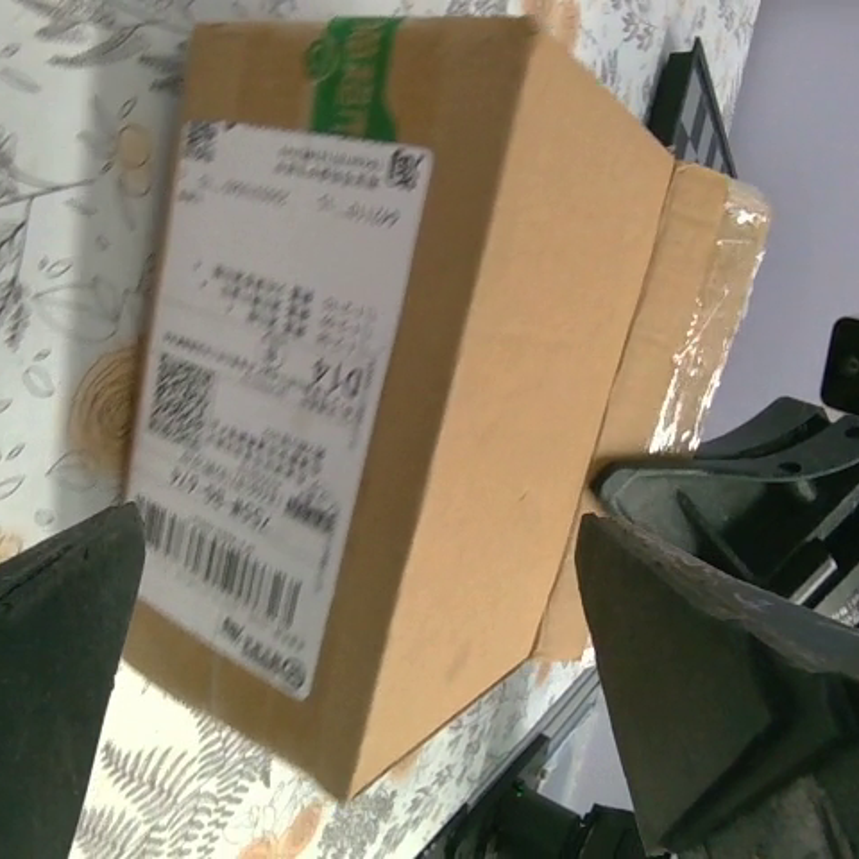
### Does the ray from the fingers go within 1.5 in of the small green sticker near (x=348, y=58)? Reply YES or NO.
NO

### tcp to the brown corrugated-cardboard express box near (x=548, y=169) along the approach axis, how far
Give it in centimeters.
The approach depth from the fingertips to the brown corrugated-cardboard express box near (x=548, y=169) is about 6.9 cm.

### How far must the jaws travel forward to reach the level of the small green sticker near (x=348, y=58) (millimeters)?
The forward offset of the small green sticker near (x=348, y=58) from the gripper's fingertips along the approach axis is 87 mm.

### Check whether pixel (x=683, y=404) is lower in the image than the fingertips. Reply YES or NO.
NO.

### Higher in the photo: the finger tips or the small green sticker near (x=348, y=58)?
The small green sticker near (x=348, y=58) is higher in the photo.

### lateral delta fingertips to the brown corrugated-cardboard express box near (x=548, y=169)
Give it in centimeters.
To be in line with the brown corrugated-cardboard express box near (x=548, y=169), the fingertips should slide 4.0 cm to the right.

